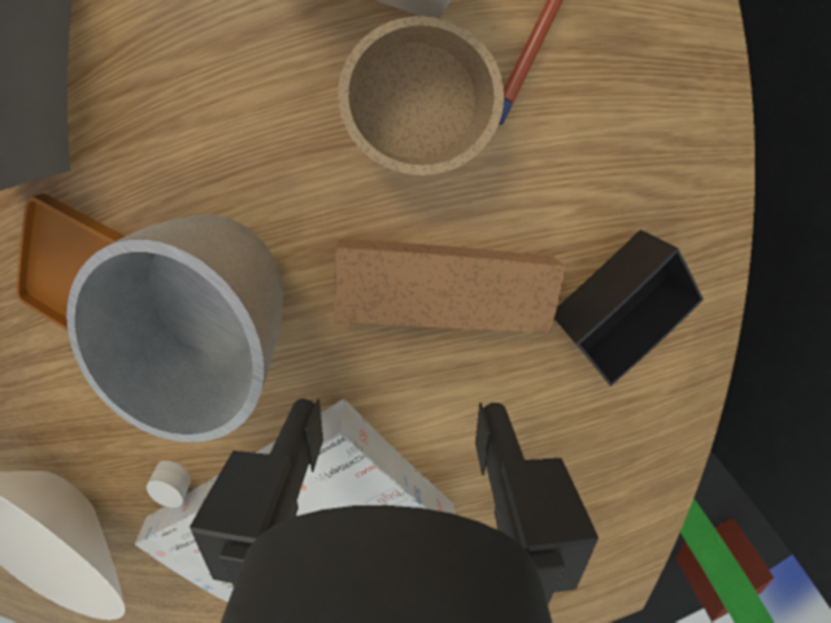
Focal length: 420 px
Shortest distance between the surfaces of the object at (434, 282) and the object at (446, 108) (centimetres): 3.7 centimetres
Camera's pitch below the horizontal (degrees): 65°
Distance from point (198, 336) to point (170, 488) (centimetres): 11.9 centimetres
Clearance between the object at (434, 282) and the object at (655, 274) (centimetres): 0.5 centimetres
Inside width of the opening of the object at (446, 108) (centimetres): 5.7 centimetres
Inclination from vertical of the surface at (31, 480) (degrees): 39°
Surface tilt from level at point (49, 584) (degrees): 59°
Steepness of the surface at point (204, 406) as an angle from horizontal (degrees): 88°
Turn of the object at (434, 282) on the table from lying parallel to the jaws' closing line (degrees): 5°
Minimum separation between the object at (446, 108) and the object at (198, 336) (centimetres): 6.3 centimetres
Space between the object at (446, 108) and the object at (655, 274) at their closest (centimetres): 10.0 centimetres
